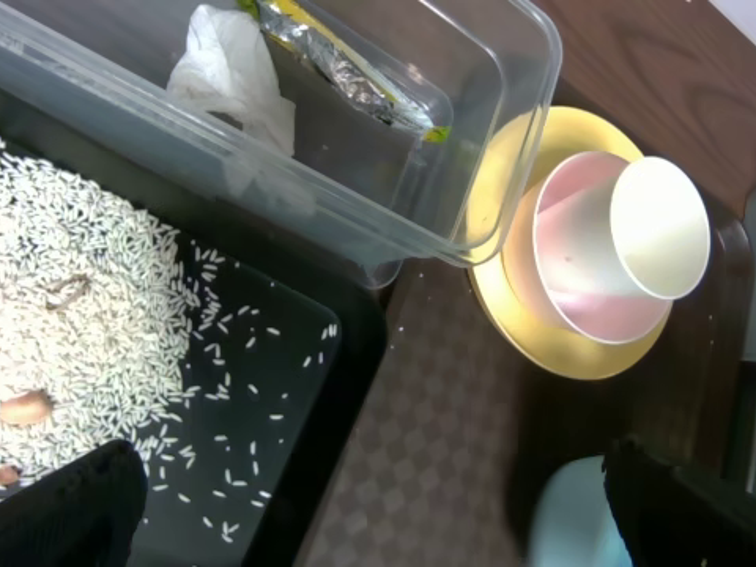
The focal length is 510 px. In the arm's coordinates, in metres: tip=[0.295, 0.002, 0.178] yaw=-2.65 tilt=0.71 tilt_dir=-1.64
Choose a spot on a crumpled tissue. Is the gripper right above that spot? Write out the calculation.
Crumpled tissue: pixel (229, 82)
Spot straight below the gripper: (219, 392)
Error right in the picture ≈ -0.006 m
Error up in the picture ≈ 0.154 m
Picture right, in the arm's axes = (cos(yaw), sin(yaw)) = (cos(-2.65), sin(-2.65)) = (-0.882, -0.472)
Picture up, in the arm's axes = (-sin(yaw), cos(yaw)) = (0.472, -0.882)
Move = error right × picture right + error up × picture up = -0.006 × (-0.882, -0.472) + 0.154 × (0.472, -0.882) = (0.078, -0.133) m
Target = tip + move = (0.295, 0.002) + (0.078, -0.133) = (0.373, -0.131) m
Length of the move = √(0.078² + (-0.133)²) = 0.154 m
Lined up (within 0.02 m)? 0.154 ≥ 0.02, so no
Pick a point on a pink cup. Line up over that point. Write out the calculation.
Pink cup: pixel (616, 322)
Spot straight below the gripper: (219, 392)
Error right in the picture ≈ 0.224 m
Error up in the picture ≈ 0.040 m
Picture right, in the arm's axes = (cos(yaw), sin(yaw)) = (cos(-2.65), sin(-2.65)) = (-0.882, -0.472)
Picture up, in the arm's axes = (-sin(yaw), cos(yaw)) = (0.472, -0.882)
Move = error right × picture right + error up × picture up = 0.224 × (-0.882, -0.472) + 0.040 × (0.472, -0.882) = (-0.179, -0.141) m
Target = tip + move = (0.295, 0.002) + (-0.179, -0.141) = (0.116, -0.139) m
Length of the move = √((-0.179)² + (-0.141)²) = 0.228 m
Lined up already (within 0.02 m)? 0.228 ≥ 0.02, so no
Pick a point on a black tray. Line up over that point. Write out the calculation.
Black tray: pixel (306, 411)
Spot straight below the gripper: (219, 392)
Error right in the picture ≈ 0.046 m
Error up in the picture ≈ -0.011 m
Picture right, in the arm's axes = (cos(yaw), sin(yaw)) = (cos(-2.65), sin(-2.65)) = (-0.882, -0.472)
Picture up, in the arm's axes = (-sin(yaw), cos(yaw)) = (0.472, -0.882)
Move = error right × picture right + error up × picture up = 0.046 × (-0.882, -0.472) + (-0.011) × (0.472, -0.882) = (-0.046, -0.012) m
Target = tip + move = (0.295, 0.002) + (-0.046, -0.012) = (0.249, -0.010) m
Length of the move = √((-0.046)² + (-0.012)²) = 0.048 m
Lined up already (within 0.02 m)? 0.048 ≥ 0.02, so no
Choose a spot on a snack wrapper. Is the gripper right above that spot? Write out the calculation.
Snack wrapper: pixel (344, 71)
Spot straight below the gripper: (219, 392)
Error right in the picture ≈ 0.048 m
Error up in the picture ≈ 0.162 m
Picture right, in the arm's axes = (cos(yaw), sin(yaw)) = (cos(-2.65), sin(-2.65)) = (-0.882, -0.472)
Picture up, in the arm's axes = (-sin(yaw), cos(yaw)) = (0.472, -0.882)
Move = error right × picture right + error up × picture up = 0.048 × (-0.882, -0.472) + 0.162 × (0.472, -0.882) = (0.034, -0.166) m
Target = tip + move = (0.295, 0.002) + (0.034, -0.166) = (0.329, -0.164) m
Length of the move = √(0.034² + (-0.166)²) = 0.169 m
Lined up (within 0.02 m)? 0.169 ≥ 0.02, so no
